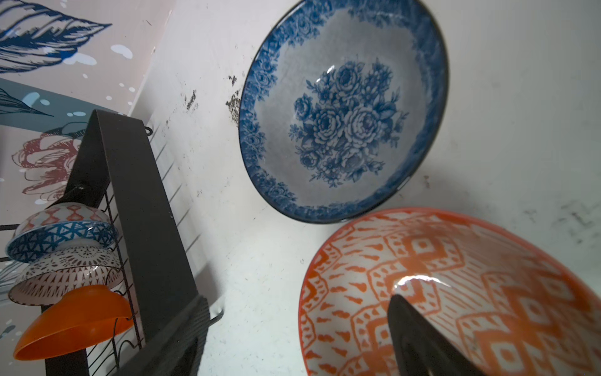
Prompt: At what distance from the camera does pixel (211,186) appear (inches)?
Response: 9.8 in

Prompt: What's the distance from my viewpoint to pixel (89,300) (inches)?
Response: 10.9 in

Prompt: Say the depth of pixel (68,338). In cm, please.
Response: 29.7 cm

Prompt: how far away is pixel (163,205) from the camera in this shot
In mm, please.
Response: 242 mm

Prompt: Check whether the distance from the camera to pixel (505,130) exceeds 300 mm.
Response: No

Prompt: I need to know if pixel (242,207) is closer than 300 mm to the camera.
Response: Yes

